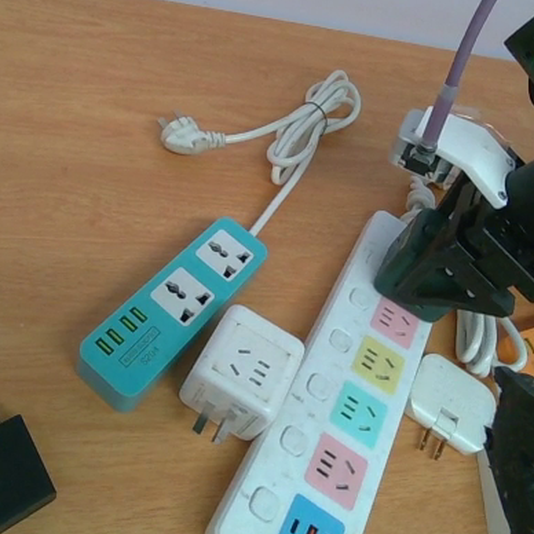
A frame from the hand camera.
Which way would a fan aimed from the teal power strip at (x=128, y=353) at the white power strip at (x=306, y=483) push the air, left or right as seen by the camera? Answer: Right
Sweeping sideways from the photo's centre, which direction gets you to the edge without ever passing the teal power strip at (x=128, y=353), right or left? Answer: Right
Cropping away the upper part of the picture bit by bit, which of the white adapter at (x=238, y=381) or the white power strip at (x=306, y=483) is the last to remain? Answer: The white power strip
